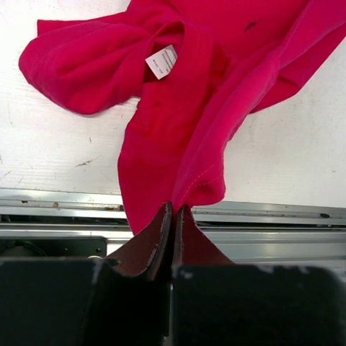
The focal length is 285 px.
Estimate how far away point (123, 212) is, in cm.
37.3
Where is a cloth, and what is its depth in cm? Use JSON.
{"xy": [197, 86], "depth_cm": 31.5}
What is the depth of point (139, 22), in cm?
32.1
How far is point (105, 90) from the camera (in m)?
0.32
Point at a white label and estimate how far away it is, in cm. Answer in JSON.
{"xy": [161, 62], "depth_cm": 30.6}
